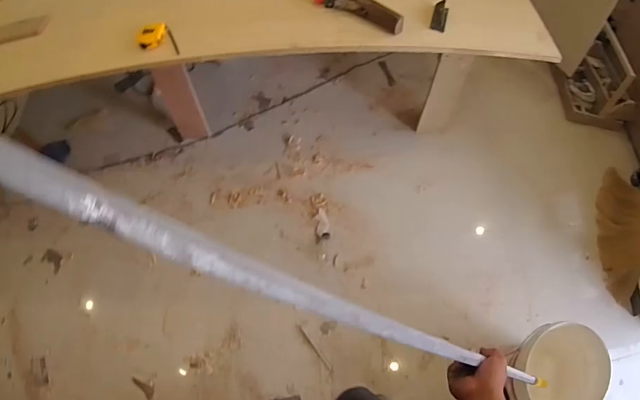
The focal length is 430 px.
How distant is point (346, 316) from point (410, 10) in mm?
884

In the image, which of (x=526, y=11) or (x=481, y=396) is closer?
(x=481, y=396)

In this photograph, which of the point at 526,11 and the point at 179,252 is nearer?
the point at 179,252

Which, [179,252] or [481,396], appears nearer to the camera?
[179,252]

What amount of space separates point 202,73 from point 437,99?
104.1 cm

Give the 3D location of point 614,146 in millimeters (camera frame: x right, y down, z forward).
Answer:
(1420, -284, 1695)

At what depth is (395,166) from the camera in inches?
64.95

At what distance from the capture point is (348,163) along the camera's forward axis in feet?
5.395

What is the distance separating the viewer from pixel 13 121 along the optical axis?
5.639ft

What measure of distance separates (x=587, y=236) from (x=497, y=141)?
0.561 metres

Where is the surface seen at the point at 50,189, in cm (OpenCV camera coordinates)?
(-13.0, -0.7, 17.8)

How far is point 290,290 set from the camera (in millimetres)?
303

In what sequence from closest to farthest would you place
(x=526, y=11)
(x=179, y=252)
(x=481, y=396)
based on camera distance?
1. (x=179, y=252)
2. (x=481, y=396)
3. (x=526, y=11)

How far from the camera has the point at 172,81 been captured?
140.4 cm

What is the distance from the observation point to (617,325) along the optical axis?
1294 millimetres

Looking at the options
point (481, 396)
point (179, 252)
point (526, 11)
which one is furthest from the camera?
point (526, 11)

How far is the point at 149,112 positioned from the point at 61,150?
0.436m

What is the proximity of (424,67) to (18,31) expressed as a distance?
5.513 feet

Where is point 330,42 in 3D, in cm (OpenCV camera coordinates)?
(2.7, -36.2, 93.5)

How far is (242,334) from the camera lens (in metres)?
1.376

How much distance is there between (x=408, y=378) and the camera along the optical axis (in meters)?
1.324

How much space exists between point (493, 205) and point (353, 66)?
2.853ft

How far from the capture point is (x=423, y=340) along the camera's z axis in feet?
1.484
